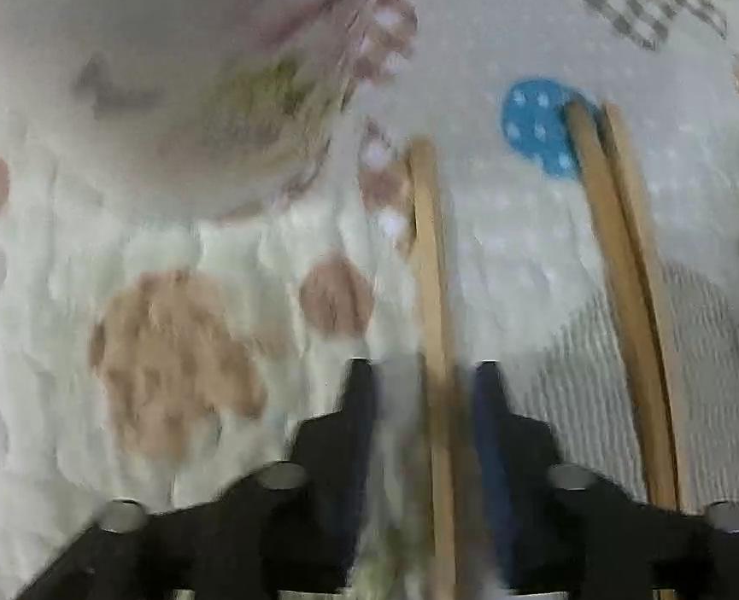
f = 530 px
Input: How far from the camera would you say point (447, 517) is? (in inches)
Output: 4.8 in
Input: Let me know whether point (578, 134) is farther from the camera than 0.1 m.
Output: yep
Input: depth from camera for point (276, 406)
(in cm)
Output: 13.0 cm
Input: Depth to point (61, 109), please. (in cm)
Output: 7.8 cm
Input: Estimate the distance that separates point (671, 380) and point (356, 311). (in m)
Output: 0.097 m
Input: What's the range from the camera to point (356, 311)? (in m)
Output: 0.139 m
